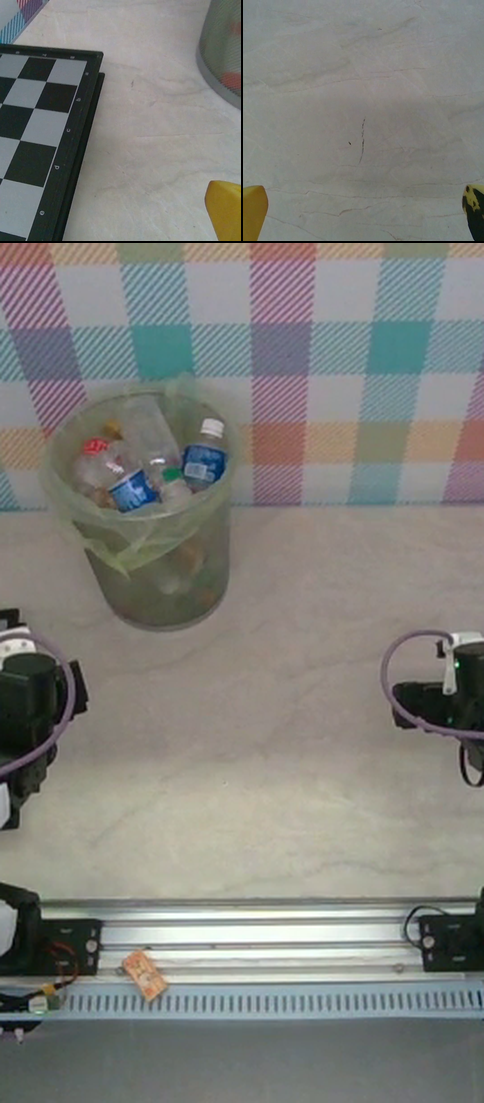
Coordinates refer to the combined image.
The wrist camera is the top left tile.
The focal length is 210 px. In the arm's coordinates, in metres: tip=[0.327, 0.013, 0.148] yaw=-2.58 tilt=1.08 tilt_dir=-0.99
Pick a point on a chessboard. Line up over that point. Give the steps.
Chessboard: pixel (12, 119)
Going straight down, the gripper lands at: (105, 229)
Gap right in the picture ≈ -0.097 m
Gap up in the picture ≈ 0.103 m
Picture right, in the arm's axes = (cos(yaw), sin(yaw)) = (cos(-2.58), sin(-2.58)) = (-0.846, -0.533)
Picture up, in the arm's axes = (-sin(yaw), cos(yaw)) = (0.533, -0.846)
Move = gap right × picture right + gap up × picture up = -0.097 × (-0.846, -0.533) + 0.103 × (0.533, -0.846) = (0.137, -0.035) m
New position = tip + move = (0.327, 0.013) + (0.137, -0.035) = (0.464, -0.022) m
Distance to move = √(0.137² + (-0.035)²) = 0.141 m
Lined up before moving (within 0.02 m)? 0.141 ≥ 0.02, so no
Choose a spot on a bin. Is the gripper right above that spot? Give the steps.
Bin: pixel (240, 56)
Going straight down, the gripper lands at: (105, 229)
Gap right in the picture ≈ 0.146 m
Gap up in the picture ≈ 0.149 m
Picture right, in the arm's axes = (cos(yaw), sin(yaw)) = (cos(-2.58), sin(-2.58)) = (-0.846, -0.533)
Picture up, in the arm's axes = (-sin(yaw), cos(yaw)) = (0.533, -0.846)
Move = gap right × picture right + gap up × picture up = 0.146 × (-0.846, -0.533) + 0.149 × (0.533, -0.846) = (-0.044, -0.204) m
New position = tip + move = (0.327, 0.013) + (-0.044, -0.204) = (0.283, -0.191) m
Distance to move = √((-0.044)² + (-0.204)²) = 0.209 m
Lined up (within 0.02 m)? 0.209 ≥ 0.02, so no
